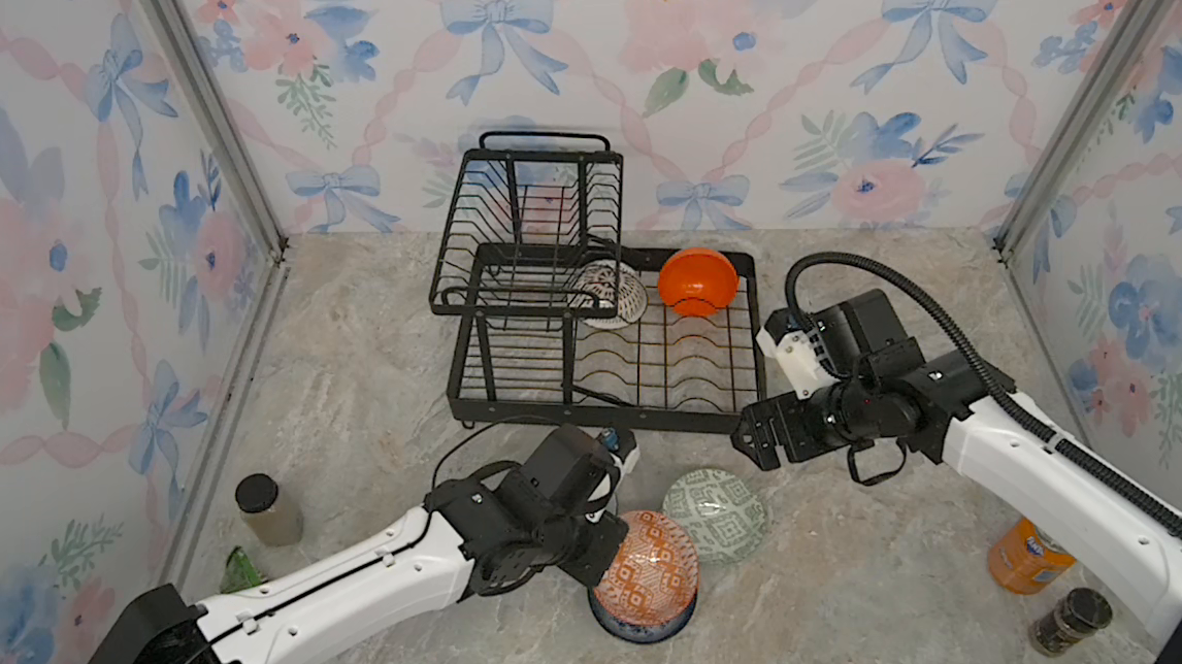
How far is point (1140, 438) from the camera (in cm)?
98.0
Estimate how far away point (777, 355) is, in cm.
77.3
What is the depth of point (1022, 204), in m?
1.196
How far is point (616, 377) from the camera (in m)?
1.046
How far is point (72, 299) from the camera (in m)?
0.790
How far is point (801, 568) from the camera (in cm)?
90.0
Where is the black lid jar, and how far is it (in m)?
(258, 499), 0.844 m
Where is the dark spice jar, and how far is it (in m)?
(1064, 626), 0.786 m
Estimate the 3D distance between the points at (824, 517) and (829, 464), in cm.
7.4
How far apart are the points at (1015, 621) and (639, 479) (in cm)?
44.9
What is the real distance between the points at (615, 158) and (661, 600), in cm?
53.2
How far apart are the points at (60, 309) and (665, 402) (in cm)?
68.7
